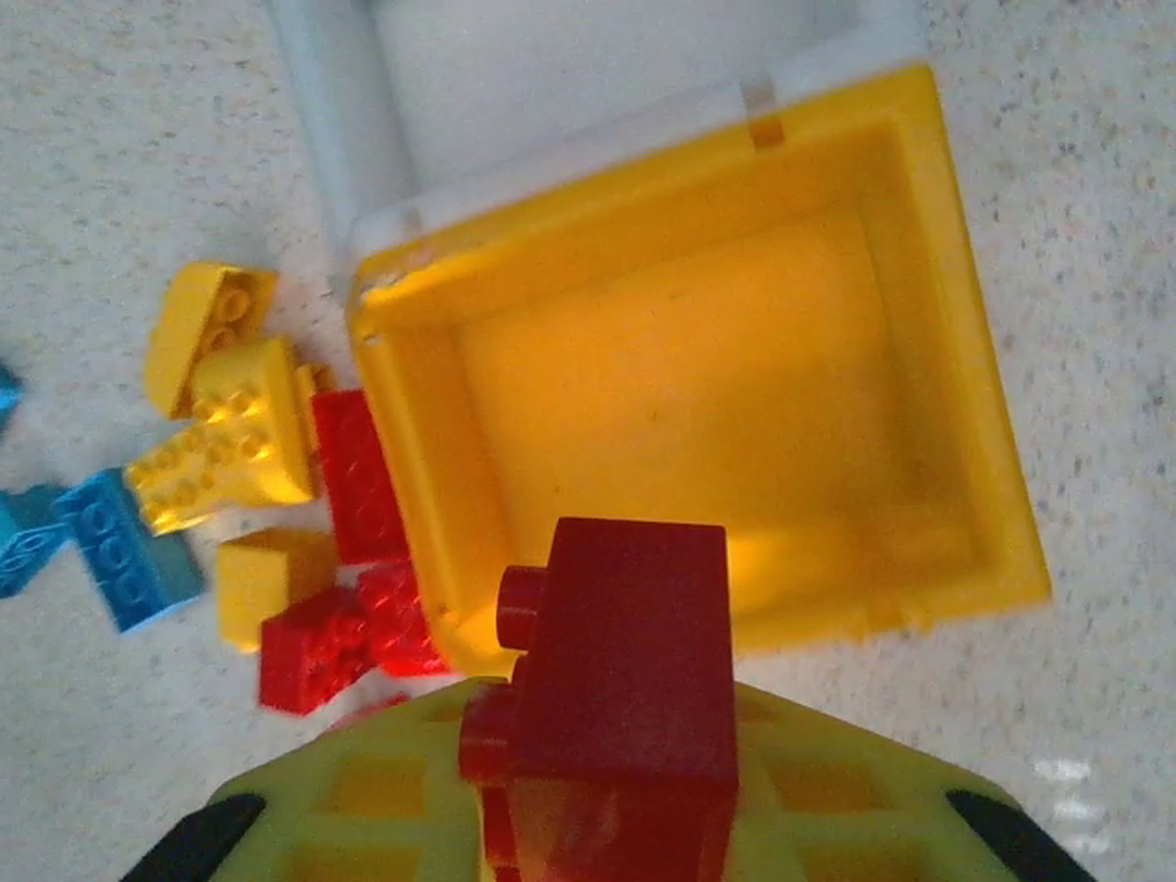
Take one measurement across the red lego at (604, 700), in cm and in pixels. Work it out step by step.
Physical size ≈ 2.6 cm
Edges: (478, 700), (734, 700)
Size in the image = 734 - 478 = 256 px
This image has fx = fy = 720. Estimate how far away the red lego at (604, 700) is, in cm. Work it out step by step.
Depth = focal length · physical size / size in the image = 720 · 2.6 / 256 = 7.3 cm
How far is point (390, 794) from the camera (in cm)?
7.1
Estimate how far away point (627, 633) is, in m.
0.074
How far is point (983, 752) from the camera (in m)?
0.234
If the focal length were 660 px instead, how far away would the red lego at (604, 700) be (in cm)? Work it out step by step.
Depth = focal length · physical size / size in the image = 660 · 2.6 / 256 = 6.7 cm
